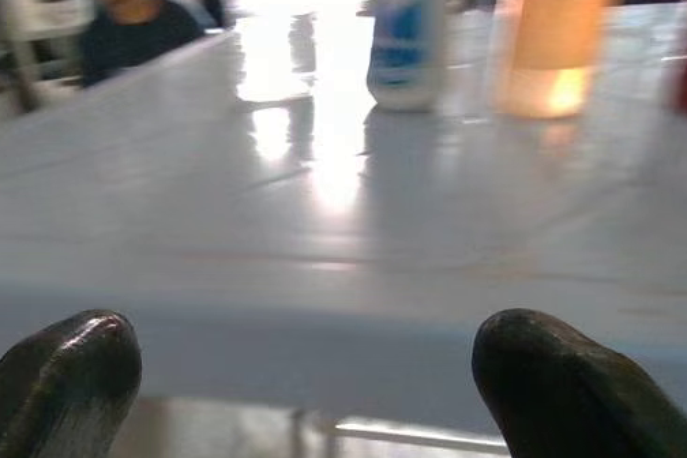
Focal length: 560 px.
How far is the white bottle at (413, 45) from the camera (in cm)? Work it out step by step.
Real size ≈ 4.3 cm
Opposite edges: (372, 42), (444, 48)
Apparent size = √((444 - 372)² + (48 - 42)²) = 72 px
Depth = focal length · real size / apparent size = 560 · 4.3 / 72 = 33.4 cm
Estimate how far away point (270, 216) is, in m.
0.229
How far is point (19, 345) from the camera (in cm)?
7.8
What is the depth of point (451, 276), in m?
0.181
